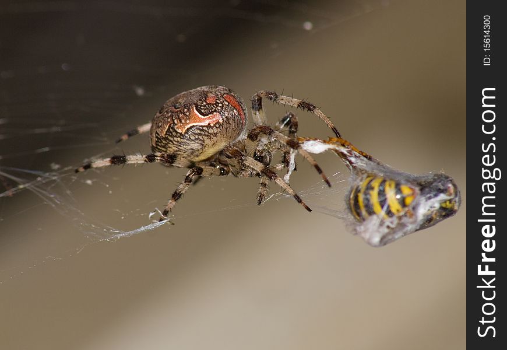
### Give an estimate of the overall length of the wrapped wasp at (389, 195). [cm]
1.5 centimetres

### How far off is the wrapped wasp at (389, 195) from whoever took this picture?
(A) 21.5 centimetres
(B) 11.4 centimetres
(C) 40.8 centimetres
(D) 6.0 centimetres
D

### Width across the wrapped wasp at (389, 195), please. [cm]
0.7 centimetres

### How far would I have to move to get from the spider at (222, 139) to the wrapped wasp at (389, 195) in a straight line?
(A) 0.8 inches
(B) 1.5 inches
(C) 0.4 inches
A

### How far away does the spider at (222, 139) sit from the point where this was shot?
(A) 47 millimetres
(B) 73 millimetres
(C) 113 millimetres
B

